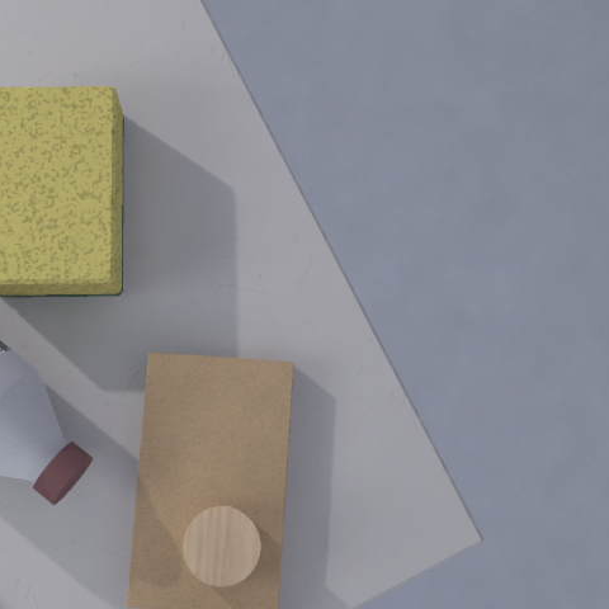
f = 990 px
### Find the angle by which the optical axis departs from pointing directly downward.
11 degrees

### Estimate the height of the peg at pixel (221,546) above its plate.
1.8 centimetres

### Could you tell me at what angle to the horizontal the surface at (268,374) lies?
0 degrees

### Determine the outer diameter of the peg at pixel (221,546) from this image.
3.9 centimetres

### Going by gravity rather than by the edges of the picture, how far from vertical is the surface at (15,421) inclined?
57 degrees

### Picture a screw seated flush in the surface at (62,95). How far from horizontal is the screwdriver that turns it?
88 degrees

